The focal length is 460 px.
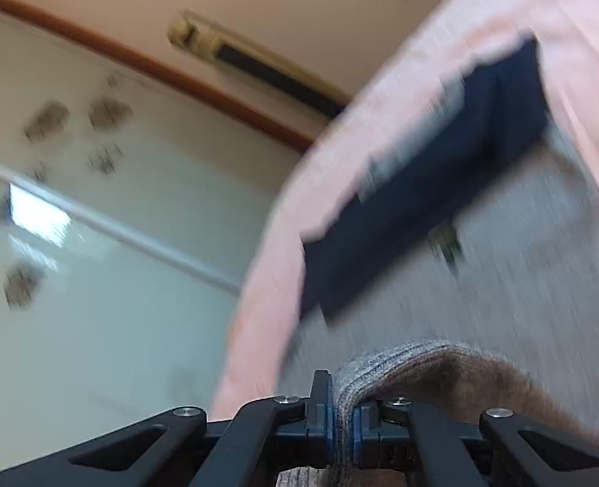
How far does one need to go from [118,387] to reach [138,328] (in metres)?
0.17

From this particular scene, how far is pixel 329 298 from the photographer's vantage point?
545mm

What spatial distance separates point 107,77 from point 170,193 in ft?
2.03

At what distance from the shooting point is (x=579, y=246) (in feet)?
0.76

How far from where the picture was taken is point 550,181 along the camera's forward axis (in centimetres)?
27.7

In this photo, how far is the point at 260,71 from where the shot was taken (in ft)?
4.70

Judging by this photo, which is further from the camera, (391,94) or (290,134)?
(290,134)

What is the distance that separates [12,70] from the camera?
140.5 centimetres

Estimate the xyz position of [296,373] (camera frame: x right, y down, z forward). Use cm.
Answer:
(-0.5, 15.7, 54.4)

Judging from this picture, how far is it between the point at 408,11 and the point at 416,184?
1.20 meters

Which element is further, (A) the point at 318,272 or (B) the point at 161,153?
(B) the point at 161,153

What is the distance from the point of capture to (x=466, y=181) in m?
0.38

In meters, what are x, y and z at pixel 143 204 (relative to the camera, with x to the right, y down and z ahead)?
(-0.479, -0.122, 1.359)

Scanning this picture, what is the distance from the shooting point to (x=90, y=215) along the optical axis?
1.21 metres

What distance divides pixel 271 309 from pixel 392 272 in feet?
1.20

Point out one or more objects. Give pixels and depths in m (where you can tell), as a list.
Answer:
- frosted glass wardrobe door (35,243)
- navy collar (423,193): 0.431 m
- sweater (517,280): 0.271 m

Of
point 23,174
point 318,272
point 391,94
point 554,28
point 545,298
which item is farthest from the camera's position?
point 23,174

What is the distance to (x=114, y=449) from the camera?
74 mm
